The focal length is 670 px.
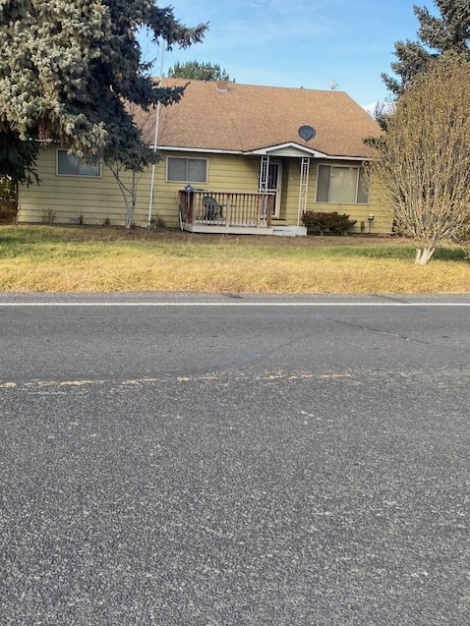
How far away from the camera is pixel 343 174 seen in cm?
2385

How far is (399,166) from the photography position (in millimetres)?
14104

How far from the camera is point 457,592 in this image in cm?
265

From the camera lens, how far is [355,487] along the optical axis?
350 cm

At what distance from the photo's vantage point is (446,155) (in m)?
13.4

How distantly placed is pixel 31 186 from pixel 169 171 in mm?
4584

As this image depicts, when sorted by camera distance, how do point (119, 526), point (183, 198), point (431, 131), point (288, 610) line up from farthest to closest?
point (183, 198), point (431, 131), point (119, 526), point (288, 610)

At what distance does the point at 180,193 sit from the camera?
22.5m

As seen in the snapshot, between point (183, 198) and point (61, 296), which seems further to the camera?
point (183, 198)

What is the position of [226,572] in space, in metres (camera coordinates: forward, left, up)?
(2.68, 0.03, -1.03)

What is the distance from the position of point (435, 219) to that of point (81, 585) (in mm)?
12802

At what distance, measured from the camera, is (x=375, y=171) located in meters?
15.2

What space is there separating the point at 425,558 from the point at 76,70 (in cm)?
1040

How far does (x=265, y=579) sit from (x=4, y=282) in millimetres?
8126

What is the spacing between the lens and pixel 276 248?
1720cm

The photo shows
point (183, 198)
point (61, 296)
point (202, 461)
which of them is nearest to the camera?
point (202, 461)

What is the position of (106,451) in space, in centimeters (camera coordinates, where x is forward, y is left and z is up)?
(381, 73, -79)

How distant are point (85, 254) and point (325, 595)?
460 inches

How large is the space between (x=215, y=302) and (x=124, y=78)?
236 inches

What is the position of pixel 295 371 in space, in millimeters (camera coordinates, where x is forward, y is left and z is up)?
(5686, -506, -495)

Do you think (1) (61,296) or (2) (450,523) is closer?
(2) (450,523)

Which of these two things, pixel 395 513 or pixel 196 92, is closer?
pixel 395 513

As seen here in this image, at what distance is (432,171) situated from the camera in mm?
13675
